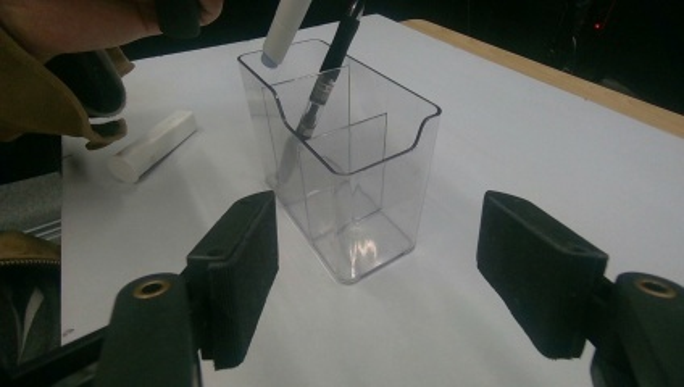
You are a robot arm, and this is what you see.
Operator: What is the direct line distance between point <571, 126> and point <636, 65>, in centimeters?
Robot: 191.4
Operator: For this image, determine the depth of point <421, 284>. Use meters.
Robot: 0.214
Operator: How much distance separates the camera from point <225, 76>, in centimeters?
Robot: 44.5
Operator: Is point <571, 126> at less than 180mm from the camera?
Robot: no
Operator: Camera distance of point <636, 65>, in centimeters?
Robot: 171.2
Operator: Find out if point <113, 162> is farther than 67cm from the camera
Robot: no
